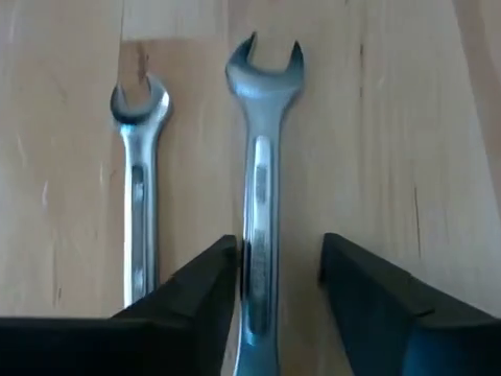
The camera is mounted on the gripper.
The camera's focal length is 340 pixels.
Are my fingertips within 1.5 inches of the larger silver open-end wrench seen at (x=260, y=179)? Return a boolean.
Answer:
true
